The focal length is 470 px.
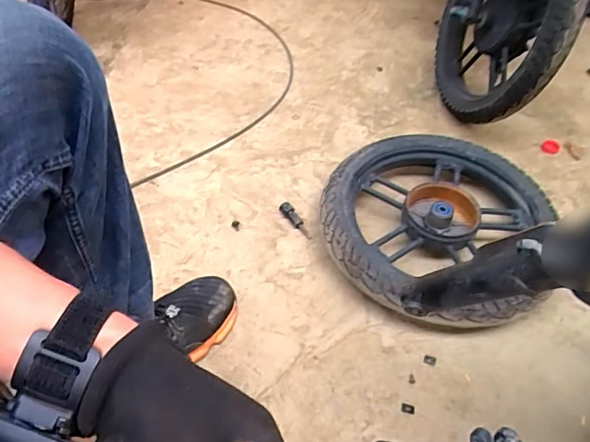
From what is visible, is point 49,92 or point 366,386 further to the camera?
point 366,386

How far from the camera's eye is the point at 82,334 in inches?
9.51

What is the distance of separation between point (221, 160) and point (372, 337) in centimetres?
46.3

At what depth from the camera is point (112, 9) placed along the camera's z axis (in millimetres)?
1384

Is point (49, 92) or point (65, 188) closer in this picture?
point (49, 92)

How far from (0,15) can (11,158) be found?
3.45 inches

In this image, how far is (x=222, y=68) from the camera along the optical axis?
115.0 centimetres

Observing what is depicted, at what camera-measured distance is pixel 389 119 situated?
3.353ft

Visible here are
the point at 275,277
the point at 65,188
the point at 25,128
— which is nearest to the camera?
the point at 25,128

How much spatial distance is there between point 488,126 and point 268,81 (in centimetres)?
50.2

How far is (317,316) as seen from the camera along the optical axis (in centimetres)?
70.8

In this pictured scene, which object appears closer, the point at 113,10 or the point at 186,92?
the point at 186,92

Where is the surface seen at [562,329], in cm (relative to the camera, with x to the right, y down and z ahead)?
(39.4, 16.0, 69.5)

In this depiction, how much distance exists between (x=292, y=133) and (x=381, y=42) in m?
0.465

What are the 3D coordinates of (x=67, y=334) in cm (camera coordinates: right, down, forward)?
(-11.5, 5.8, 23.9)

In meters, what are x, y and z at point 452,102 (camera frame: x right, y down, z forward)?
(0.338, -0.256, 1.016)

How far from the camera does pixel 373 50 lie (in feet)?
4.074

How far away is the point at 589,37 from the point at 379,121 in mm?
731

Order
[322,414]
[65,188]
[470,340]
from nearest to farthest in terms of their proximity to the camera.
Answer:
[65,188]
[322,414]
[470,340]

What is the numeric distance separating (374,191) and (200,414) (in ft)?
2.073

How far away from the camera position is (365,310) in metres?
0.714

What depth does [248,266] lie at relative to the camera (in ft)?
2.501

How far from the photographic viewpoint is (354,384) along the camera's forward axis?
25.31 inches
